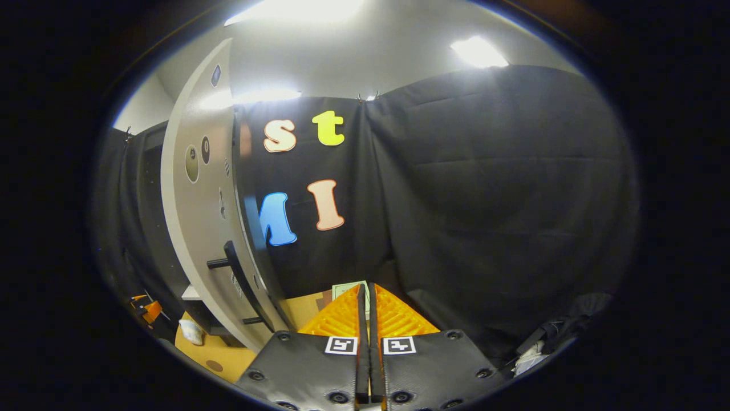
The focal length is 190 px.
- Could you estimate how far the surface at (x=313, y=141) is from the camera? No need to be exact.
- 98 centimetres
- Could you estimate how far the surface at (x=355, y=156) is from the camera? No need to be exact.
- 110 centimetres
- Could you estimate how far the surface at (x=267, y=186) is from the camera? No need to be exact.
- 82 centimetres
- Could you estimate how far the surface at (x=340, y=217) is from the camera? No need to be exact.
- 105 centimetres
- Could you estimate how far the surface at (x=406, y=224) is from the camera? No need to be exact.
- 94 centimetres
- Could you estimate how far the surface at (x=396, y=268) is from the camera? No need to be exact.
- 104 centimetres
